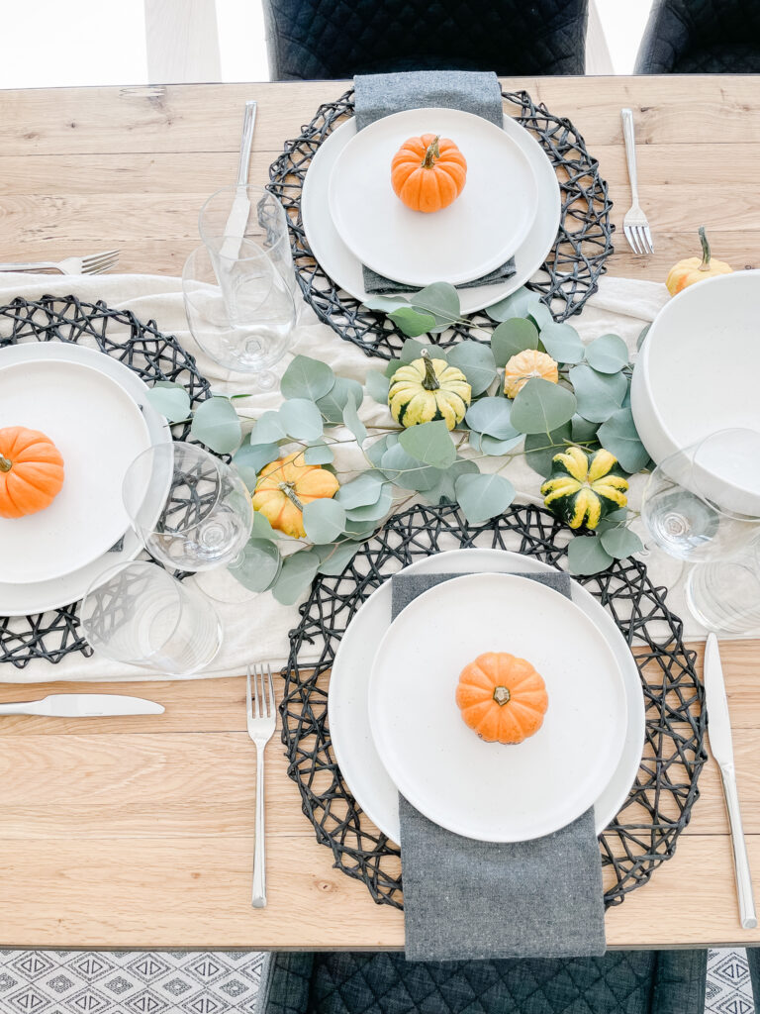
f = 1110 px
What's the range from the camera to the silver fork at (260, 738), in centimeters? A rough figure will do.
99 centimeters
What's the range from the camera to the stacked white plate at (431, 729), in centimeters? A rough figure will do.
96 centimeters
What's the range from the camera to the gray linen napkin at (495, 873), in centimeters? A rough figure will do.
93 centimeters
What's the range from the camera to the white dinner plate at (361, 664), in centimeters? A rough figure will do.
99 centimeters
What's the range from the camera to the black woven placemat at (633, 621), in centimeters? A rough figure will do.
101 centimeters
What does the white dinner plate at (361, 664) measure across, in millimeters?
275 millimeters
